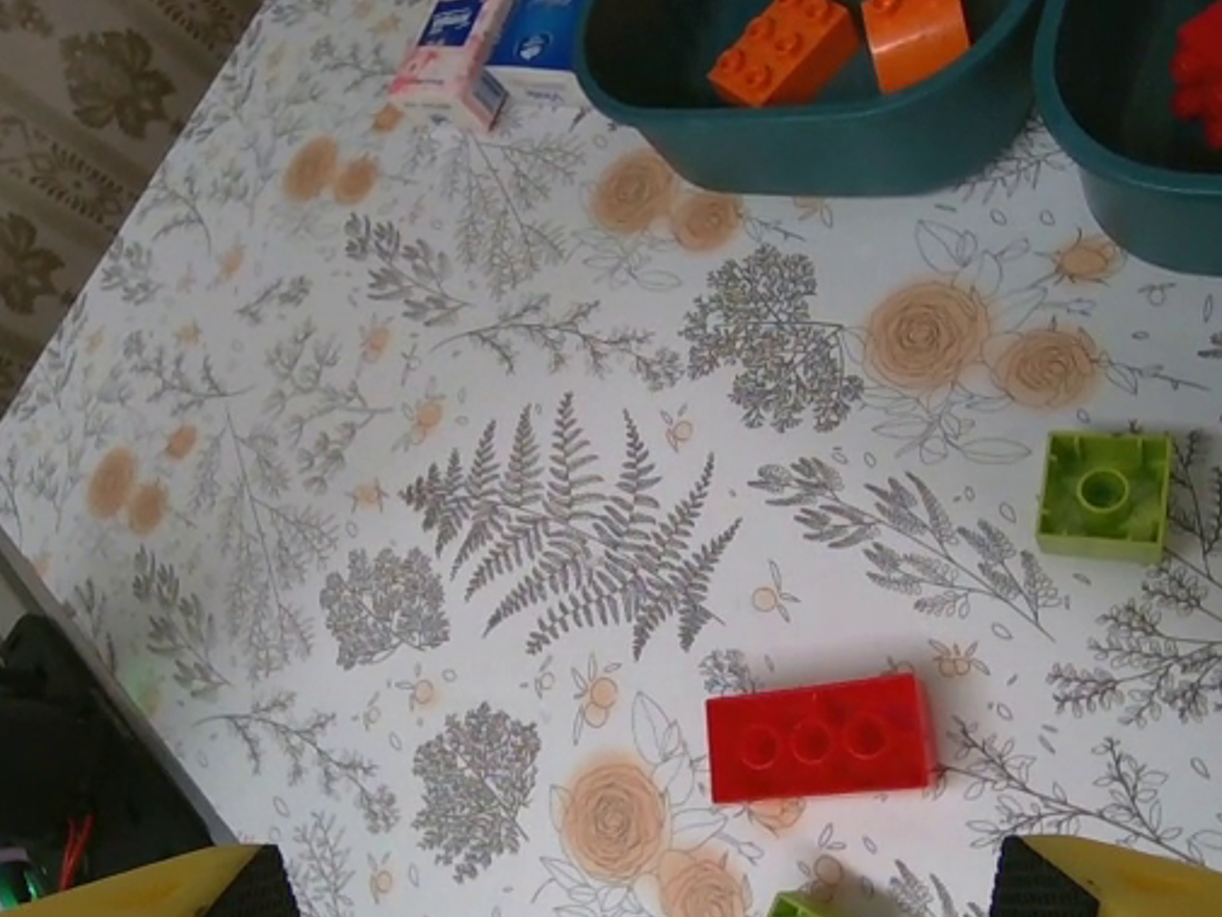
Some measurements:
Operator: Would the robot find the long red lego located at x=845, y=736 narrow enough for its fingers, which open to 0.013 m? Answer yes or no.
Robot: No
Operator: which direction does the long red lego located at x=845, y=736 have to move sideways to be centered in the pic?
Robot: left
